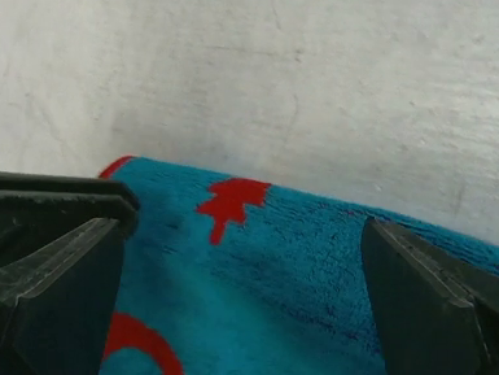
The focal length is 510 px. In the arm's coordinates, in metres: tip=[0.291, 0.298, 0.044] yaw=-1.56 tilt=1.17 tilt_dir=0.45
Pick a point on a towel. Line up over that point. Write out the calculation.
Towel: pixel (243, 366)
Where the gripper would land: (298, 224)
Offset right in the image ≈ -0.025 m
Offset up in the image ≈ -0.051 m
Image right, in the arm's axes = (cos(yaw), sin(yaw)) = (cos(-1.56), sin(-1.56)) = (0.011, -1.000)
Image up, in the arm's axes = (-sin(yaw), cos(yaw)) = (1.000, 0.011)
Move = offset right × image right + offset up × image up = -0.025 × (0.011, -1.000) + (-0.051) × (1.000, 0.011) = (-0.051, 0.024) m
Target = tip + move = (0.291, 0.298) + (-0.051, 0.024) = (0.240, 0.322) m
Distance to move = √((-0.051)² + 0.024²) = 0.056 m
Lined up before moving (within 0.02 m)? 0.056 ≥ 0.02, so no
